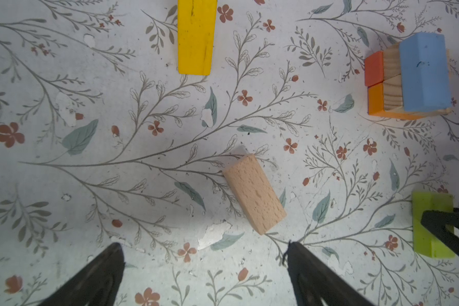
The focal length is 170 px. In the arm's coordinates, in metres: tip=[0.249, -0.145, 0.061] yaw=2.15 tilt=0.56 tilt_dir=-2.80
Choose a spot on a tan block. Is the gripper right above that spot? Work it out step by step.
Tan block: pixel (254, 193)
Spot straight below the gripper: (196, 221)
Error right in the picture ≈ 0.049 m
Error up in the picture ≈ 0.023 m
Picture right, in the arm's axes = (cos(yaw), sin(yaw)) = (cos(2.15), sin(2.15)) = (-0.547, 0.837)
Picture up, in the arm's axes = (-sin(yaw), cos(yaw)) = (-0.837, -0.547)
Move = error right × picture right + error up × picture up = 0.049 × (-0.547, 0.837) + 0.023 × (-0.837, -0.547) = (-0.046, 0.028) m
New position = tip + move = (0.249, -0.145) + (-0.046, 0.028) = (0.203, -0.117) m
Length of the move = √((-0.046)² + 0.028²) = 0.054 m
Lined up (within 0.02 m)? 0.054 ≥ 0.02, so no
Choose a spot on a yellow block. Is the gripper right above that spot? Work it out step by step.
Yellow block: pixel (195, 38)
Spot straight below the gripper: (196, 221)
Error right in the picture ≈ -0.002 m
Error up in the picture ≈ 0.143 m
Picture right, in the arm's axes = (cos(yaw), sin(yaw)) = (cos(2.15), sin(2.15)) = (-0.547, 0.837)
Picture up, in the arm's axes = (-sin(yaw), cos(yaw)) = (-0.837, -0.547)
Move = error right × picture right + error up × picture up = -0.002 × (-0.547, 0.837) + 0.143 × (-0.837, -0.547) = (-0.119, -0.080) m
New position = tip + move = (0.249, -0.145) + (-0.119, -0.080) = (0.130, -0.225) m
Length of the move = √((-0.119)² + (-0.080)²) = 0.143 m
Lined up (within 0.02 m)? 0.143 ≥ 0.02, so no
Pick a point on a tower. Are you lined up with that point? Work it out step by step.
Tower: pixel (408, 78)
Spot straight below the gripper: (196, 221)
Error right in the picture ≈ 0.185 m
Error up in the picture ≈ 0.116 m
Picture right, in the arm's axes = (cos(yaw), sin(yaw)) = (cos(2.15), sin(2.15)) = (-0.547, 0.837)
Picture up, in the arm's axes = (-sin(yaw), cos(yaw)) = (-0.837, -0.547)
Move = error right × picture right + error up × picture up = 0.185 × (-0.547, 0.837) + 0.116 × (-0.837, -0.547) = (-0.198, 0.091) m
New position = tip + move = (0.249, -0.145) + (-0.198, 0.091) = (0.051, -0.054) m
Length of the move = √((-0.198)² + 0.091²) = 0.218 m
Lined up (within 0.02 m)? 0.218 ≥ 0.02, so no
